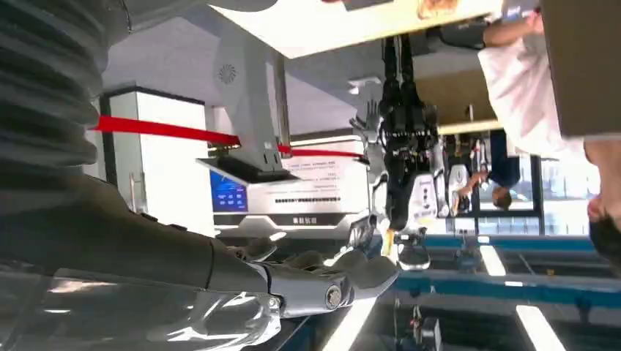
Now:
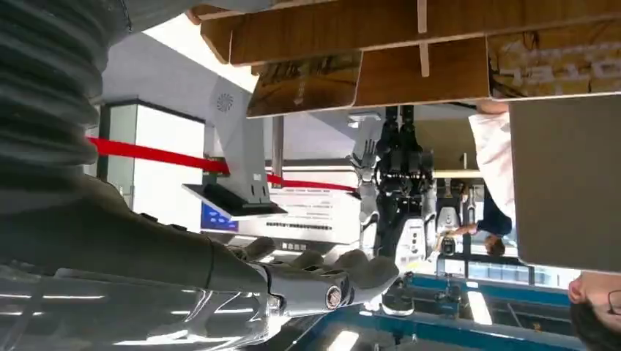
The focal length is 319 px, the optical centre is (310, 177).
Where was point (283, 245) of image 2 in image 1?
[294, 220]
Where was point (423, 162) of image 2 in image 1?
[427, 118]
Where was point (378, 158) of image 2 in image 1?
[381, 118]
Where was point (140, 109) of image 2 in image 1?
[139, 96]
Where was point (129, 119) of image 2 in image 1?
[129, 106]
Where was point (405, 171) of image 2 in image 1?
[410, 128]
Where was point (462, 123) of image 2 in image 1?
[465, 74]
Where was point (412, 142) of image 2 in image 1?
[414, 98]
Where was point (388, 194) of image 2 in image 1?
[395, 153]
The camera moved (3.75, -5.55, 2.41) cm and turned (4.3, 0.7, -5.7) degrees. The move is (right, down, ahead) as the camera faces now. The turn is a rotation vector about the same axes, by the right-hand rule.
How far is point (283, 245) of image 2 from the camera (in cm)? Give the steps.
Match in image 1: (294, 220)
Lens distortion: small
Without the rotation = (294, 220) rotated by (-4.3, -0.7, 5.7) degrees = (284, 243)
Disparity in y = 243 − 245 = -2 px, too small to triangulate
Depth ≈ 783.0 cm
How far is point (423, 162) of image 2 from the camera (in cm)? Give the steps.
Match in image 1: (427, 118)
Lens distortion: small
Without the rotation = (427, 118) rotated by (-4.3, -0.7, 5.7) degrees = (426, 154)
Disparity in y = 154 − 162 = -8 px, too small to triangulate
Depth ≈ 220.9 cm
